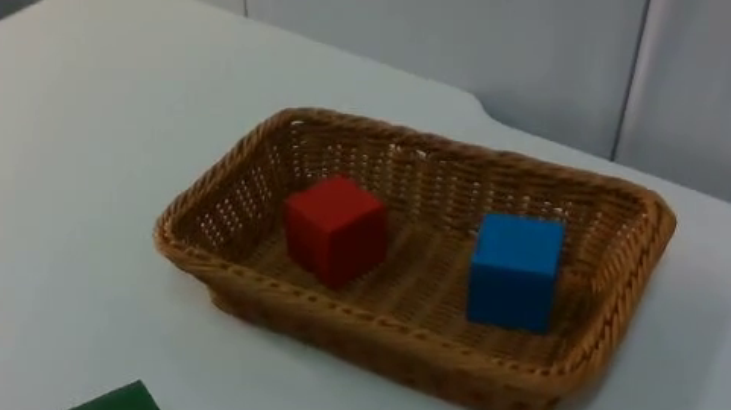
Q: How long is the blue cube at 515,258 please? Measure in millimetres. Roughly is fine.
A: Probably 69 millimetres.
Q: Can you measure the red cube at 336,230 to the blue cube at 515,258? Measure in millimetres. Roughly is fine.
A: Around 113 millimetres.
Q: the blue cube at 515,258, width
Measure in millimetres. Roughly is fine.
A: Close to 48 millimetres.
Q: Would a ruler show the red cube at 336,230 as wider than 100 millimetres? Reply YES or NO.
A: NO
